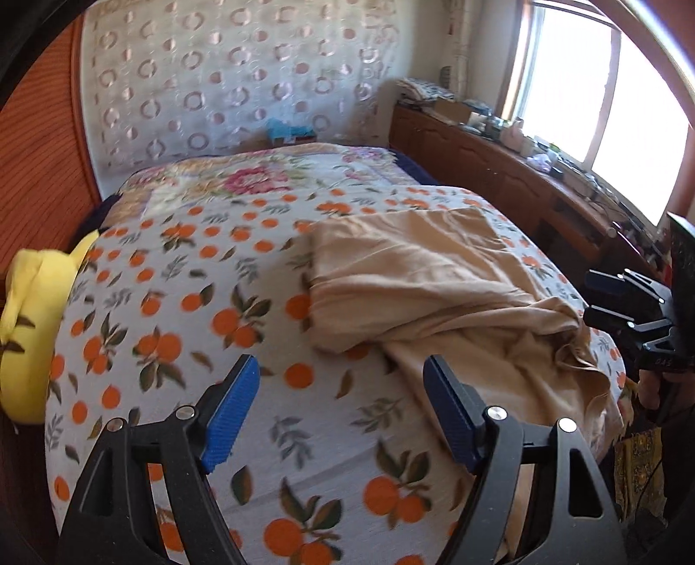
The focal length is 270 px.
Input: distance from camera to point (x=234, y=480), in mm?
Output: 124 millimetres
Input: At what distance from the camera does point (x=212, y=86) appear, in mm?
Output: 1203 millimetres
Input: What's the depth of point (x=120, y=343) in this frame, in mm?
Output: 166 millimetres
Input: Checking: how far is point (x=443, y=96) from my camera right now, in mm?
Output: 1441 millimetres
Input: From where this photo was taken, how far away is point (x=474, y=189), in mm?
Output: 1378 millimetres
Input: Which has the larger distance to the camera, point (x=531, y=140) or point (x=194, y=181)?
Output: Point (x=531, y=140)
